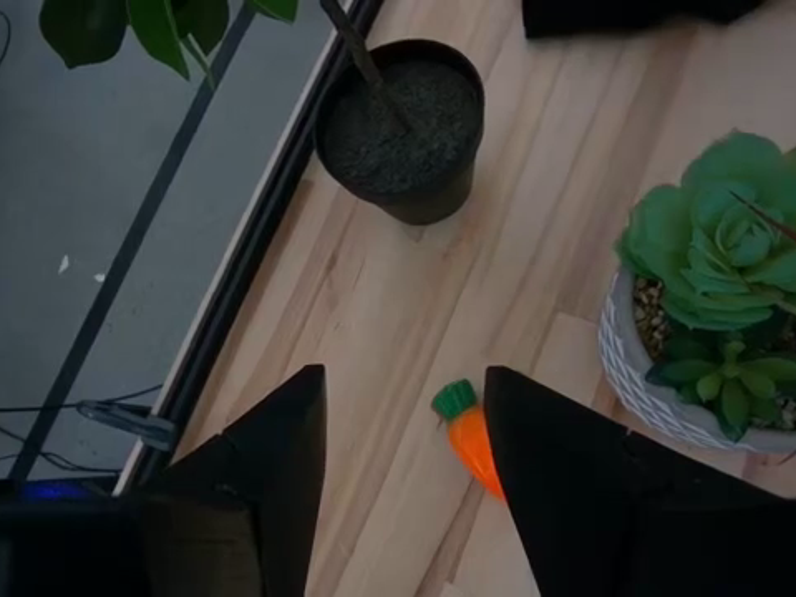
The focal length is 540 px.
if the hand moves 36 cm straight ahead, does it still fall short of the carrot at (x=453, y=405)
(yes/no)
no
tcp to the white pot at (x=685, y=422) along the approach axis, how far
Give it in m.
0.114 m
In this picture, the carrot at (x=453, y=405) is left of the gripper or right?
right
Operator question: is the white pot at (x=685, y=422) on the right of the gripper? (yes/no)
yes
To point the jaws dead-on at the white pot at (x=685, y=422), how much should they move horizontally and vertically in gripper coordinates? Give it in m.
right by 0.138 m; down by 0.078 m
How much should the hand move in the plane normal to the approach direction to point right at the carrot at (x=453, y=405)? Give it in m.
right by 0.053 m; down by 0.136 m
